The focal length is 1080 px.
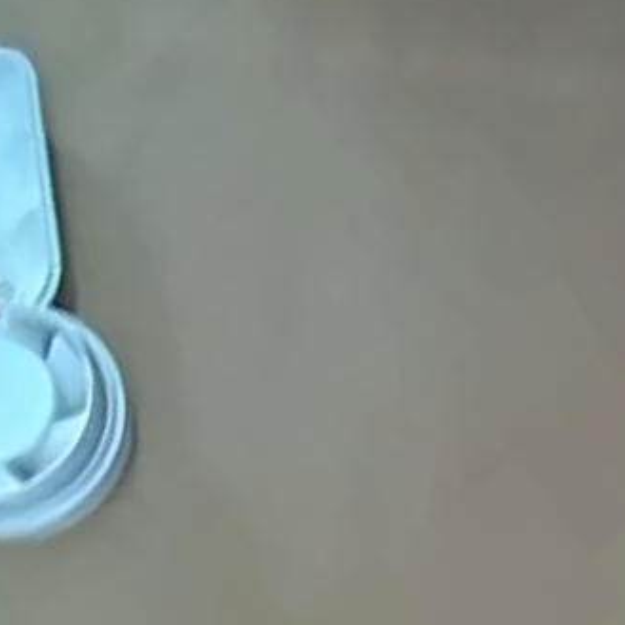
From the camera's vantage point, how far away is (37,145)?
0.25 meters

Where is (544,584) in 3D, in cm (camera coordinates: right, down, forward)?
(5.0, 5.9, 23.1)

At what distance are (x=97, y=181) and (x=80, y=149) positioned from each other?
10 millimetres

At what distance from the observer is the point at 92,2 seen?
0.27 metres

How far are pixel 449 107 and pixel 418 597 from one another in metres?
0.12

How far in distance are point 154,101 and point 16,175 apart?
0.04m

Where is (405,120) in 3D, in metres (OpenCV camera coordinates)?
(0.023, -0.047, 0.264)

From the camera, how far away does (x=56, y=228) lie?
25.1 centimetres

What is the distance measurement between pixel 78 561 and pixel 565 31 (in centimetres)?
17.1

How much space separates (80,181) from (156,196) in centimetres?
1.8

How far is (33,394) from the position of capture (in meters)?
0.21

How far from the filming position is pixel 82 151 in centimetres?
26.1

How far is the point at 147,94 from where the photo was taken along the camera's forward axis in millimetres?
268

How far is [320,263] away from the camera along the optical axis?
255mm

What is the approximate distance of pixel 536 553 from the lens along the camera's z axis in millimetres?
232

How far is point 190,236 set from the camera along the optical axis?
10.17 inches

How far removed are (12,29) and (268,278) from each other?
9.0 cm

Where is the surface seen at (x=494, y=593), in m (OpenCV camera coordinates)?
(0.039, 0.061, 0.231)
